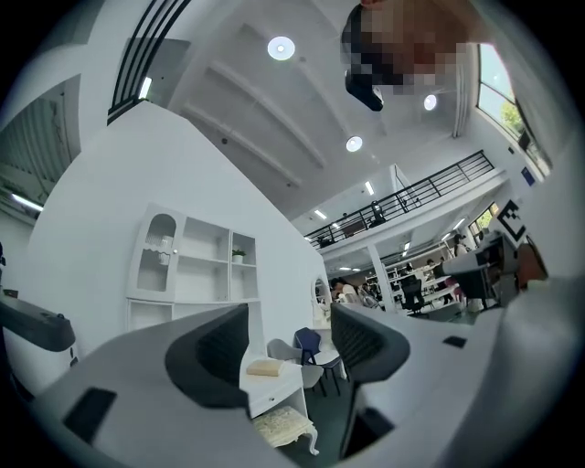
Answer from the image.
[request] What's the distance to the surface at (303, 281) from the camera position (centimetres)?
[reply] Close to 226.0 centimetres.
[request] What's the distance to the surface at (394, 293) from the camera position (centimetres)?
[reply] Close to 354.9 centimetres.
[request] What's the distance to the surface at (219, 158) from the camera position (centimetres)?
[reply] Close to 178.7 centimetres.
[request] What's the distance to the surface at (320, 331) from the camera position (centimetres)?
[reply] Close to 177.2 centimetres.
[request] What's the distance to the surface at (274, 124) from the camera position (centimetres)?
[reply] Close to 398.4 centimetres.
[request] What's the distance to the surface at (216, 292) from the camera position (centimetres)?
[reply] Close to 111.5 centimetres.
